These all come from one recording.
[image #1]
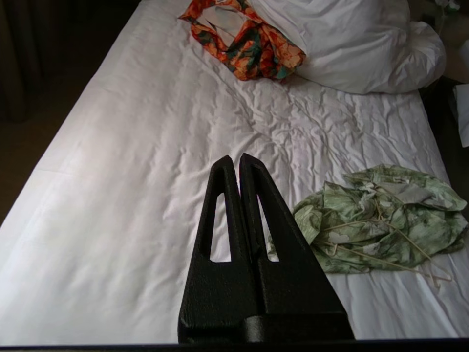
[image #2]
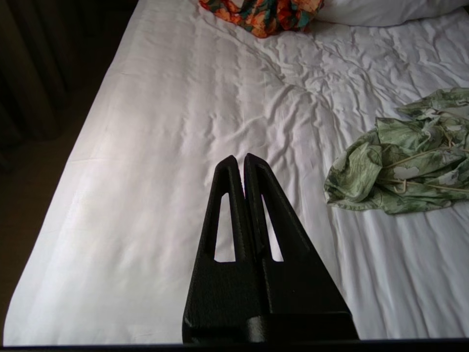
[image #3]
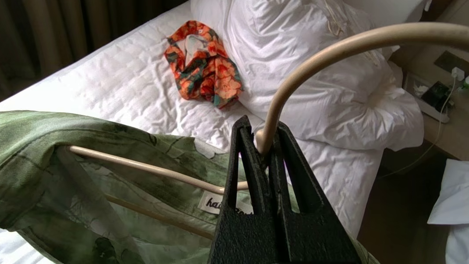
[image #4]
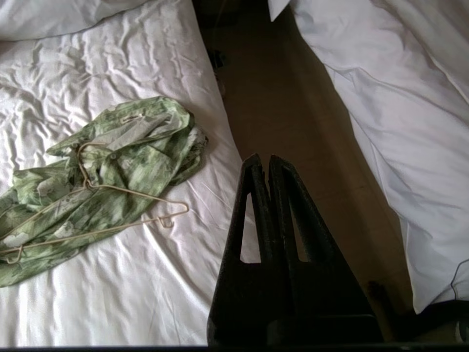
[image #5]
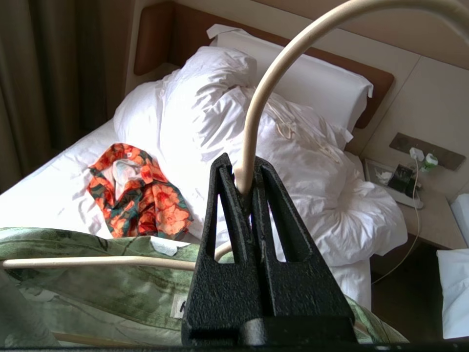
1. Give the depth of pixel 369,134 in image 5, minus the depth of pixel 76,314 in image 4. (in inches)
42 inches.
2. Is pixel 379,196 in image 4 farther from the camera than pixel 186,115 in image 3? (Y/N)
Y.
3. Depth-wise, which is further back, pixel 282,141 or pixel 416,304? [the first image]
Pixel 282,141.
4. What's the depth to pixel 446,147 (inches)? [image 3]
56 inches.
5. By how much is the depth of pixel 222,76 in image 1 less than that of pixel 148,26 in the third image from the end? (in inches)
10 inches.
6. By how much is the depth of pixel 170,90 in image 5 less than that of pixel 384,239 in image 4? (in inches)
9 inches.
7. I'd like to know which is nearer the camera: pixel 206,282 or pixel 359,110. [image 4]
Pixel 206,282.
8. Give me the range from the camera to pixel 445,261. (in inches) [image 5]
54 inches.
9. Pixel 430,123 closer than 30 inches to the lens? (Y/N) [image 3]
N.
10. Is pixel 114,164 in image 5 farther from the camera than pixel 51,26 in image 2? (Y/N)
N.
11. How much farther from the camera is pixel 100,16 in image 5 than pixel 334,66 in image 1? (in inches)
26 inches.
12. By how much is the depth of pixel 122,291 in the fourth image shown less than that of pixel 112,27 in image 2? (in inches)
50 inches.
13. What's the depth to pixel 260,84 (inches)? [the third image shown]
42 inches.
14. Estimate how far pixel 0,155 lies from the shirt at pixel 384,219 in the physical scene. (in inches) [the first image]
56 inches.
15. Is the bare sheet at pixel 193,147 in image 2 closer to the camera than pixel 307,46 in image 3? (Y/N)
Y.
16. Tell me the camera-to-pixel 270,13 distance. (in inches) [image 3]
39 inches.
